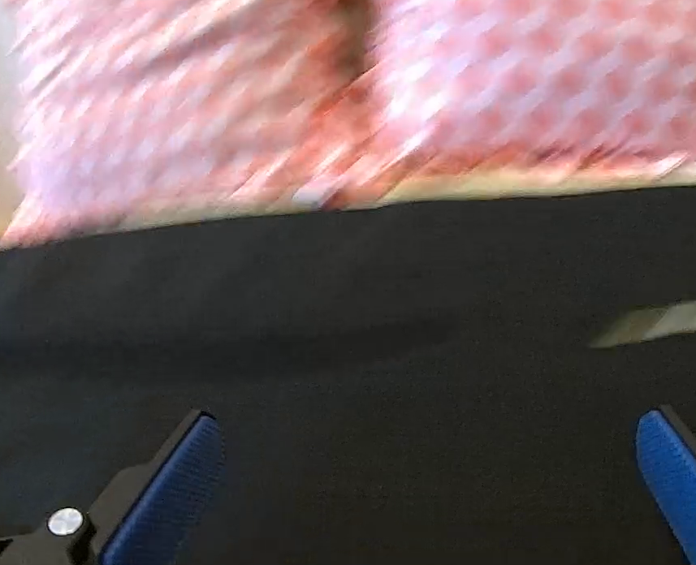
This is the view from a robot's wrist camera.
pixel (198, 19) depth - 46.0 cm
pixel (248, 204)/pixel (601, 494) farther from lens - pixel (248, 204)
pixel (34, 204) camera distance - 56.0 cm
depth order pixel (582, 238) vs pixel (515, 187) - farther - pixel (515, 187)
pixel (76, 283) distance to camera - 39.1 cm
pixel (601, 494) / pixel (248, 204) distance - 40.8 cm
